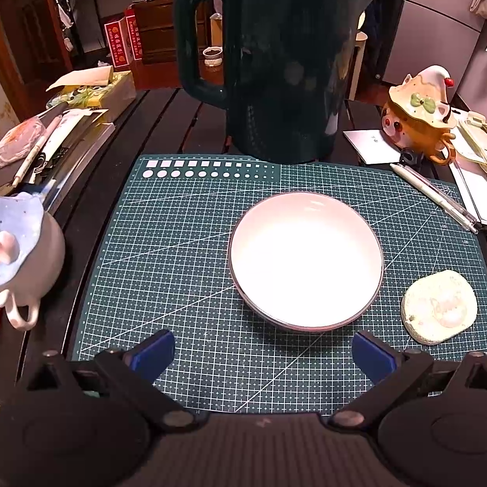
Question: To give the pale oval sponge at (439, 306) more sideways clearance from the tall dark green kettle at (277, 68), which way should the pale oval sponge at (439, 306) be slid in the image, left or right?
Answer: right

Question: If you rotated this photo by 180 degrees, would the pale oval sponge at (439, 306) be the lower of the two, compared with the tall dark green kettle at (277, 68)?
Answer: no

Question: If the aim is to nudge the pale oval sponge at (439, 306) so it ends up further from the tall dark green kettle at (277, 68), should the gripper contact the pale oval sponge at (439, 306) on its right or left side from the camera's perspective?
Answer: left

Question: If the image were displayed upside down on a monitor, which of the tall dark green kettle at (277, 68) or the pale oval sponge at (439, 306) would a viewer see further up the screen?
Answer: the pale oval sponge

